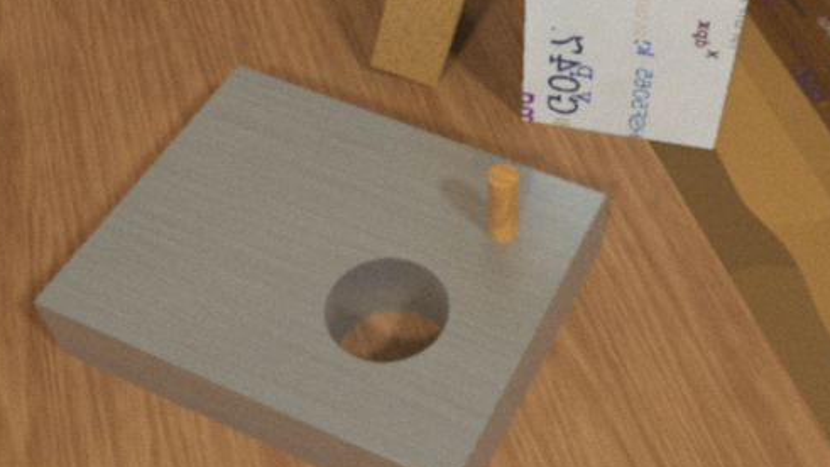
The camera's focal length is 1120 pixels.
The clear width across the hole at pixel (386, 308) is 32 mm.
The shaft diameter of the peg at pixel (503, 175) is 8 mm.
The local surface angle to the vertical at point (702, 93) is 0 deg.
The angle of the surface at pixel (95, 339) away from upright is 0 deg.
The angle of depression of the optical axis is 52 deg.
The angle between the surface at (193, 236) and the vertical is 90 deg.
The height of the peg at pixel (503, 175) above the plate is 23 mm.
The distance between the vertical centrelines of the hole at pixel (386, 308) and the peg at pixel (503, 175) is 38 mm.
